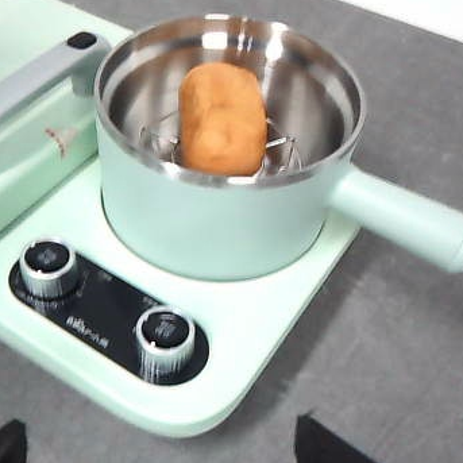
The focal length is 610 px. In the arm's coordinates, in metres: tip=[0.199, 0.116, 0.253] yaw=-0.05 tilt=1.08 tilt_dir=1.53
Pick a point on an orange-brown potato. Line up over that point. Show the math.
Orange-brown potato: pixel (222, 118)
Spot straight below the gripper: below the image
Offset right in the image: about 0.033 m
Offset up in the image: about 0.244 m
Image right, in the arm's axes = (cos(yaw), sin(yaw)) = (cos(-0.05), sin(-0.05)) = (0.999, -0.050)
Image up, in the arm's axes = (-sin(yaw), cos(yaw)) = (0.050, 0.999)
Move = offset right * image right + offset up * image up = 0.033 * (0.999, -0.050) + 0.244 * (0.050, 0.999) = (0.045, 0.242) m
Target = tip + move = (0.199, 0.116) + (0.045, 0.242) = (0.244, 0.358) m
Distance to move = sqrt(0.045^2 + 0.242^2) = 0.246 m
Lined up before the move (within 0.02 m)? 0.246 >= 0.02, so no
